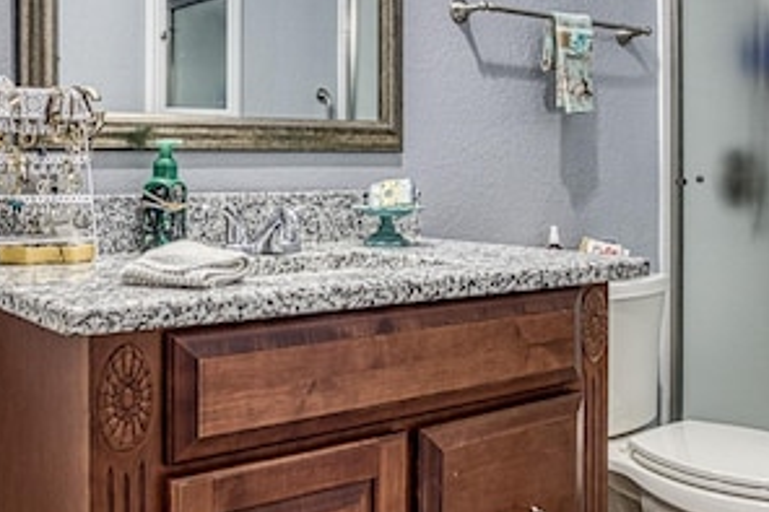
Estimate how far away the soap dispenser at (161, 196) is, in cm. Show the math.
Edges: (165, 140), (162, 245)
Real size ≈ 17.2 cm
Size in pixels = √((165 - 162)² + (245 - 140)²) = 105 px
Focal length ≈ 930 px
Distance = focal length · real size / size in pixels = 930 · 17.2 / 105 = 152.3 cm
